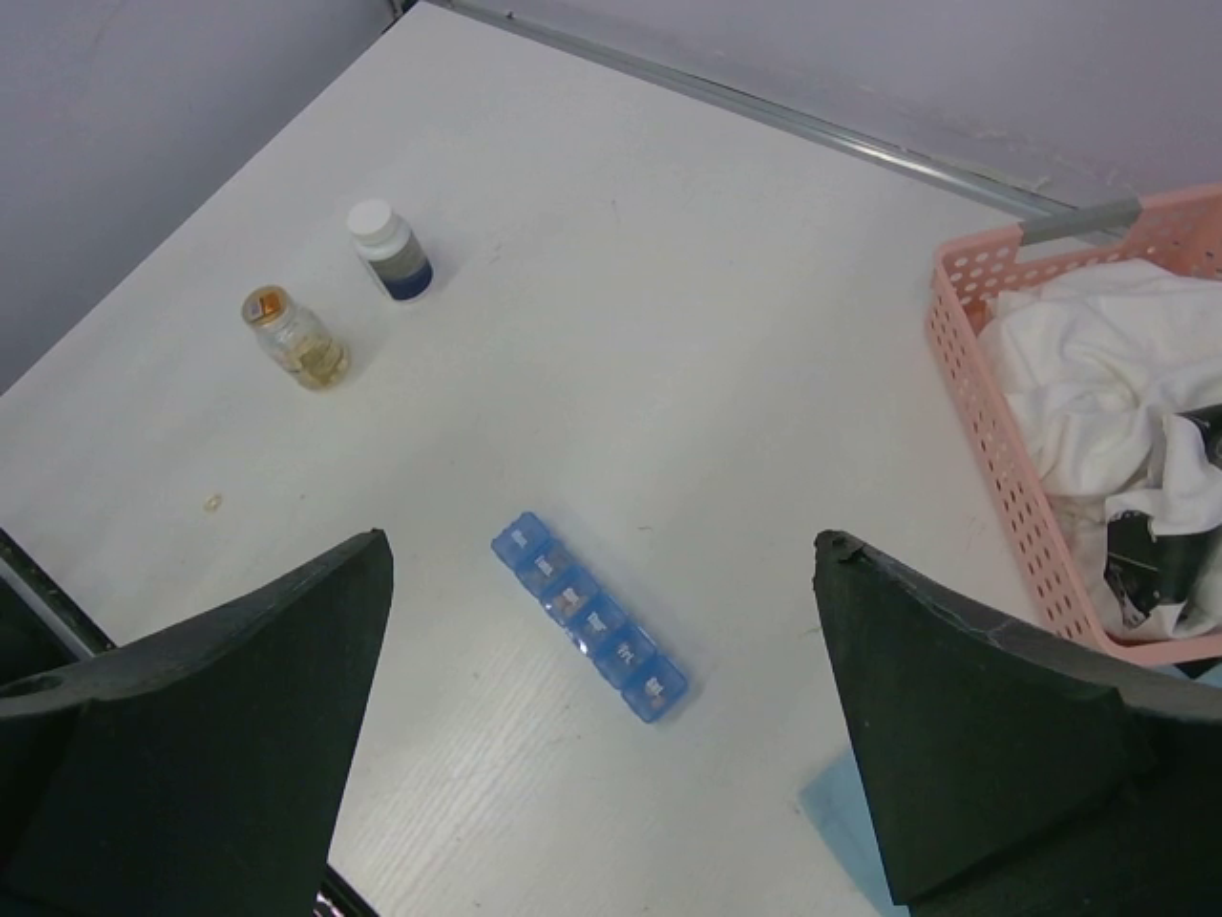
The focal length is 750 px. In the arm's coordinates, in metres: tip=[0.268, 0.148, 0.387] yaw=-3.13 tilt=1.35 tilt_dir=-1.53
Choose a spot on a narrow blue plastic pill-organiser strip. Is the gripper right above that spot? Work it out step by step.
Narrow blue plastic pill-organiser strip: pixel (596, 621)
Going straight down, the gripper lands at: (696, 742)
Error right in the image: about -0.062 m
Error up in the image: about 0.075 m
Image right, in the arm's axes = (cos(yaw), sin(yaw)) = (cos(-3.13), sin(-3.13)) = (-1.000, -0.012)
Image up, in the arm's axes = (-sin(yaw), cos(yaw)) = (0.012, -1.000)
Move = error right * image right + error up * image up = -0.062 * (-1.000, -0.012) + 0.075 * (0.012, -1.000) = (0.063, -0.074) m
Goal = tip + move = (0.268, 0.148) + (0.063, -0.074) = (0.331, 0.074) m
Length of the move = sqrt(0.063^2 + (-0.074)^2) = 0.097 m
Lined up (within 0.02 m)? 0.097 >= 0.02, so no
